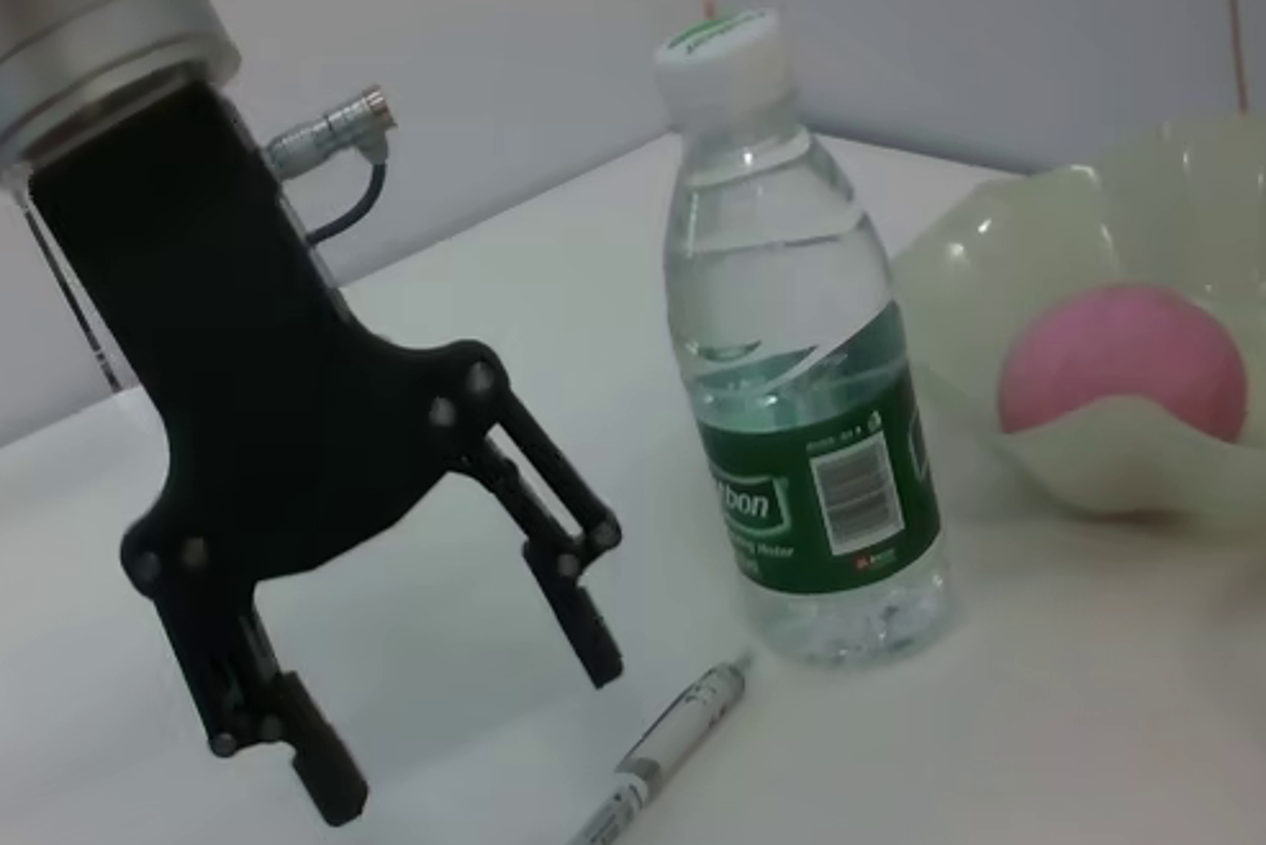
Prompt: What's the end-to-end length of the upright bottle near (805, 407)? No need to be exact. Write numbers in words.
Response: eighteen centimetres

Prompt: Estimate the distance from the camera to the fruit plate near (1218, 489). No need to be exact. Write numbers in words.
Response: forty-two centimetres

Prompt: Does the upright bottle near (805, 407) have a width larger than 9 centimetres? (Y/N)
Response: N

Prompt: distance from the peach near (1115, 360) to the upright bottle near (805, 407)? No need to be exact. Write numbers in words.
Response: ten centimetres

